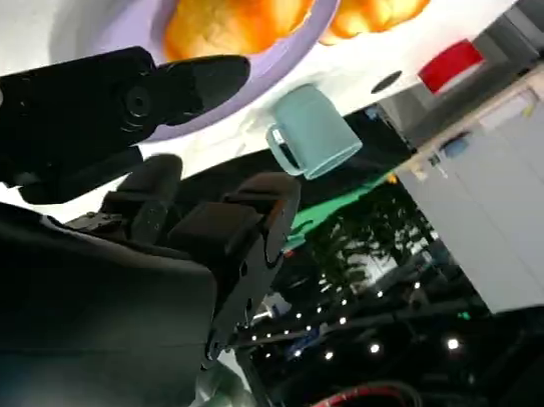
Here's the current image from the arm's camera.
Q: Measure the width of the mug at x=318, y=136 from the image. Use millimetres. Digits only.
A: 90
Q: distance camera the mug at x=318, y=136
Use millimetres. Digits only.
A: 447
